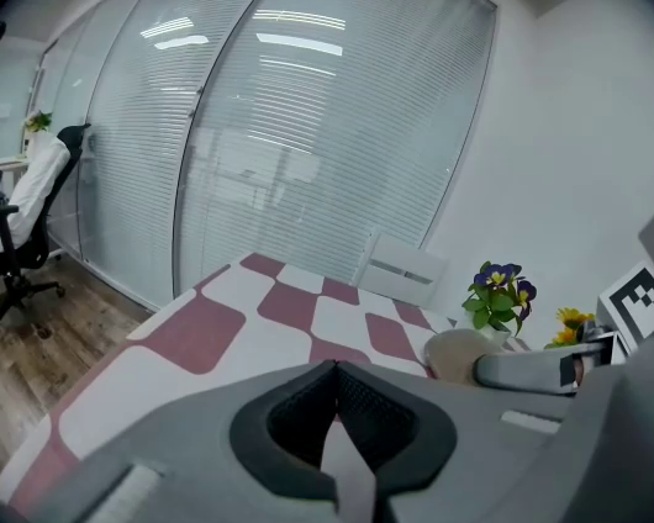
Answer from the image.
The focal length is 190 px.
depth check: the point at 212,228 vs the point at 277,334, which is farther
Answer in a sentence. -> The point at 212,228 lies farther out.
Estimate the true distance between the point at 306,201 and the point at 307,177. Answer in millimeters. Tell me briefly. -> Just about 92 millimeters.
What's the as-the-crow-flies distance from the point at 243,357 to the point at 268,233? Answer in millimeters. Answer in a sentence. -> It's about 642 millimeters.
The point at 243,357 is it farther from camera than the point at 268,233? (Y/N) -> N
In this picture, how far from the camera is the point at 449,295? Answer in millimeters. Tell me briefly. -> Close to 745 millimeters.
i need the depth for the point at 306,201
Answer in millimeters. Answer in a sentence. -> I'd estimate 695 millimeters.
